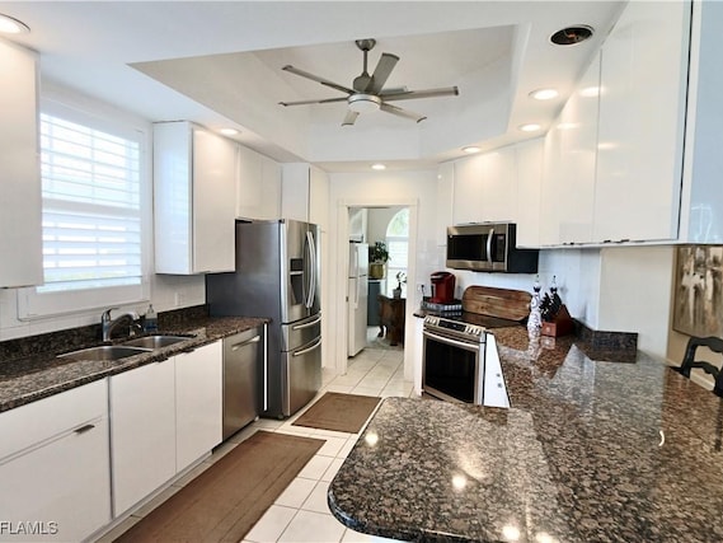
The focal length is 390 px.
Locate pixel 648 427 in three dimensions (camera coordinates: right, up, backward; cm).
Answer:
(90, -49, -119)

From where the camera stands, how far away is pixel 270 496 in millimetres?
2386

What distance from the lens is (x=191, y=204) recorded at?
2905 millimetres

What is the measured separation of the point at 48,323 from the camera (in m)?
2.26

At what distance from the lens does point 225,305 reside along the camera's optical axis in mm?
3515

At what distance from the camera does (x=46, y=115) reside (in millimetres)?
2200

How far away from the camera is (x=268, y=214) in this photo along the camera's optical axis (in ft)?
13.1

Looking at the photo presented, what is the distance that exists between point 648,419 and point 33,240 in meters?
2.64

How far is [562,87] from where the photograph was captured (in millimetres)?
2043

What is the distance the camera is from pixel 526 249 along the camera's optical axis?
3.31m

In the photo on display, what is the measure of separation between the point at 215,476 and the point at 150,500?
1.26 feet

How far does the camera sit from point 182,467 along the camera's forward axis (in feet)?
8.18

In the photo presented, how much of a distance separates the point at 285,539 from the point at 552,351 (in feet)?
5.75

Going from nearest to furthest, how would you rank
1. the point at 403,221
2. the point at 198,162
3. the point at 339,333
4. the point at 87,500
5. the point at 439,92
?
the point at 87,500 < the point at 439,92 < the point at 198,162 < the point at 339,333 < the point at 403,221

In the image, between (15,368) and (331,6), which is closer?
(331,6)

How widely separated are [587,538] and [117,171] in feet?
9.96

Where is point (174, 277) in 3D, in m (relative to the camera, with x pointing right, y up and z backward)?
(-1.48, -0.05, -3.18)

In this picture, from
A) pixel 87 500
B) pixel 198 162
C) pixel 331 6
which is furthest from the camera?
pixel 198 162

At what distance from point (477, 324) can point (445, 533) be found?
2.49 m

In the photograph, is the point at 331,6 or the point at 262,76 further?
the point at 262,76

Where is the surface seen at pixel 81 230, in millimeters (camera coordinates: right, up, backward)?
(-1669, 244, -2409)

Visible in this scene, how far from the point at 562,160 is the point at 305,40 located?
61.9 inches

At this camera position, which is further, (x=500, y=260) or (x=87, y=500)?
(x=500, y=260)
